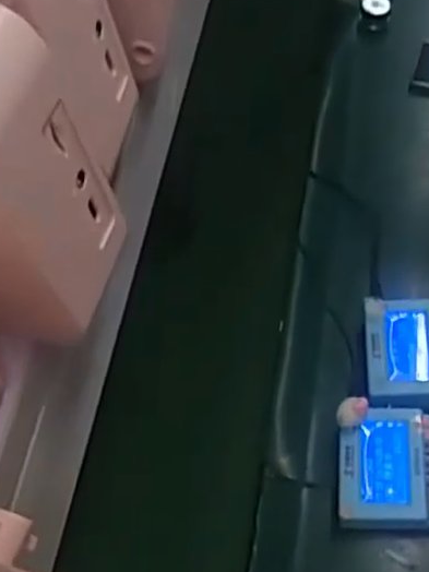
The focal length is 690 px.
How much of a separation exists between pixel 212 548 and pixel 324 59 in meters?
0.645

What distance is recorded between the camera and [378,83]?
0.865 meters

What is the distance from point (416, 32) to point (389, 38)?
39mm

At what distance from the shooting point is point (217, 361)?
0.841 meters

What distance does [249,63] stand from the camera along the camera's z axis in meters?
0.830

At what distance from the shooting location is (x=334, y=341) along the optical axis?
0.738 meters

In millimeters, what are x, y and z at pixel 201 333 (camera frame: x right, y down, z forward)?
(-13, 58, 832)

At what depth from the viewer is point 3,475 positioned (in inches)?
8.71

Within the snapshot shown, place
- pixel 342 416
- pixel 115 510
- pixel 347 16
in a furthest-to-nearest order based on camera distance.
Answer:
pixel 347 16 > pixel 115 510 > pixel 342 416

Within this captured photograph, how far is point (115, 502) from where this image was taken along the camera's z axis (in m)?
0.835

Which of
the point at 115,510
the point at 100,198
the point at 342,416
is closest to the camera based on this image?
the point at 100,198

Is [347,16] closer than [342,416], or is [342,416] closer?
[342,416]

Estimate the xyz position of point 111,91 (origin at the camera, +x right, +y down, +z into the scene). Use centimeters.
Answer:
(-3.3, -6.6, 24.6)

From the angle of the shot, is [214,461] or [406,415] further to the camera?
[214,461]

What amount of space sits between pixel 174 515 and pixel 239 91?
0.526 m

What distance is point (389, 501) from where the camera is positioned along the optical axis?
1.881 feet

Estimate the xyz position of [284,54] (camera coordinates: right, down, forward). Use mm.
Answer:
(87, -278, 841)

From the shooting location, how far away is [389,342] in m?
0.650

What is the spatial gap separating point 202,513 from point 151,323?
0.248 m

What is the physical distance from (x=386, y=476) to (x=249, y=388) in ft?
0.964

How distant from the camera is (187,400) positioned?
2.773 ft

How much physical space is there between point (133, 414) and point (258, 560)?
27.4 centimetres
